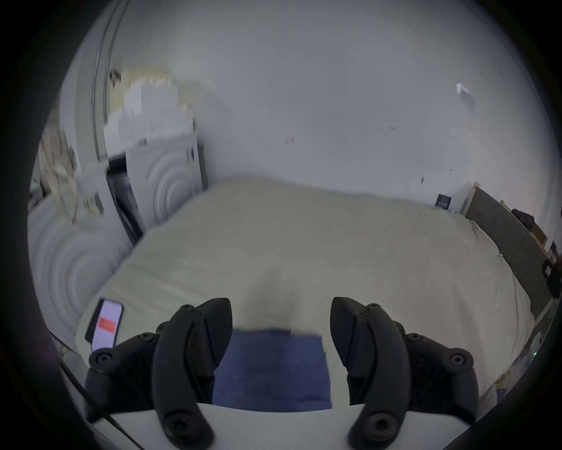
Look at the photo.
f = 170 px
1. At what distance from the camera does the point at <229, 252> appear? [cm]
53.0 centimeters.
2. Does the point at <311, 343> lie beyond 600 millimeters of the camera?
no
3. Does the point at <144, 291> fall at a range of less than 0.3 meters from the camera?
no
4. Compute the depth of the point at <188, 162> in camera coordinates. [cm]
It's roughly 87.5 centimeters from the lens.
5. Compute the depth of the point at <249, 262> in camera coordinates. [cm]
It's about 49.6 centimeters away.
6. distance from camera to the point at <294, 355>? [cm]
I'd say 27.1 centimeters.
